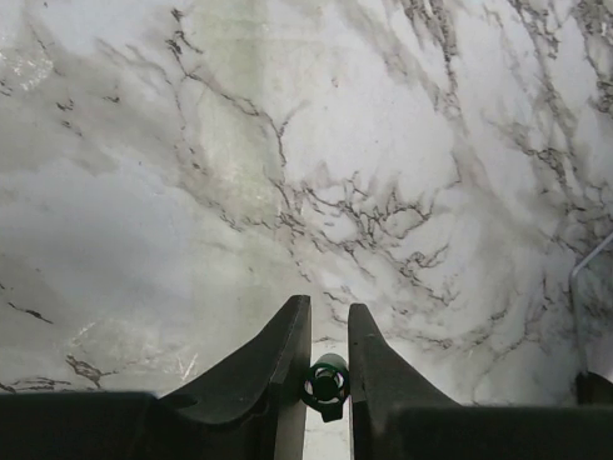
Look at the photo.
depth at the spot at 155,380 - 18.5 centimeters
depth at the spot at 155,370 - 18.4 centimeters
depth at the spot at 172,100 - 17.1 centimeters
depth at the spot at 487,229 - 27.6 centimeters
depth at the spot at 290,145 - 19.8 centimeters
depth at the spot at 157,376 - 18.5 centimeters
